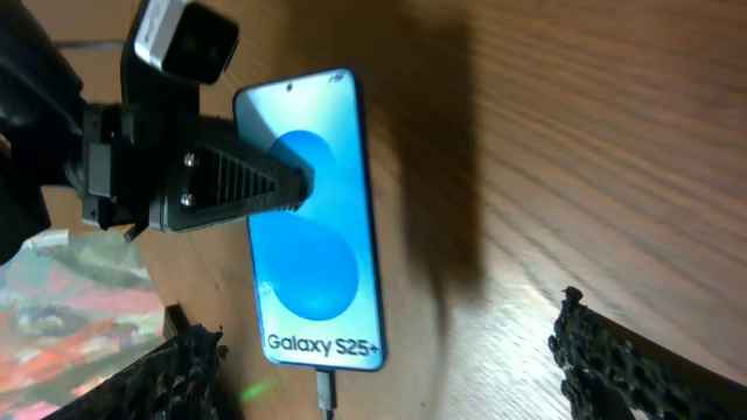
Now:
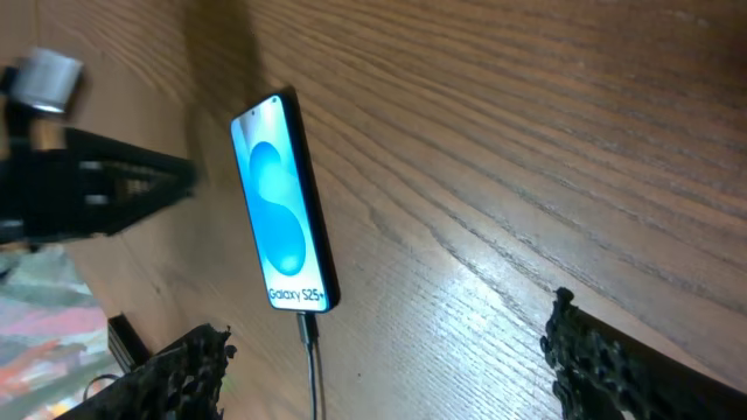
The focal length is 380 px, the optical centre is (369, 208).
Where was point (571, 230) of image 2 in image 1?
[698, 291]
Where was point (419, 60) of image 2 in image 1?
[529, 91]
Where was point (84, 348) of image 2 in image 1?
[136, 328]
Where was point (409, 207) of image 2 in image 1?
[500, 241]
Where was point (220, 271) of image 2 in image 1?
hidden
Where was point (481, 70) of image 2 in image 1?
[602, 108]
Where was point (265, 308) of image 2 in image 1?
hidden
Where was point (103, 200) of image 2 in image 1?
[191, 200]
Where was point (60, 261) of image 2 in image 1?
[124, 246]
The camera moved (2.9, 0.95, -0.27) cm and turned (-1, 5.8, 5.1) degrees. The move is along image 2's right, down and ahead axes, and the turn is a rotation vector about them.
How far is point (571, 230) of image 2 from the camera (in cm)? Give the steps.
Match in image 1: (698, 291)
Lens distortion: small
Corrected for the turn = (698, 291) rotated by (1, -5.8, -5.1) degrees = (640, 252)
Disparity in x = 640 - 571 = 69 px
Pixels from centre = 640 - 369 = 271 px
Depth = (focal length * move right - pixels from centre * move ahead) / disparity = (380 * 2.9 - 271 * (-0.27)) / 69 = (1102 - (-73.17)) / 69 = 1175.17 / 69 = 17.0 cm
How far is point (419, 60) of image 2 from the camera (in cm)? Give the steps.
Match in image 1: (529, 91)
Lens distortion: small
Corrected for the turn = (529, 91) rotated by (1, -5.8, -5.1) degrees = (475, 76)
Disparity in x = 475 - 419 = 56 px
Pixels from centre = 475 - 369 = 106 px
Depth = (focal length * move right - pixels from centre * move ahead) / disparity = (380 * 2.9 - 106 * (-0.27)) / 56 = (1102 - (-28.62)) / 56 = 1130.62 / 56 = 20.2 cm
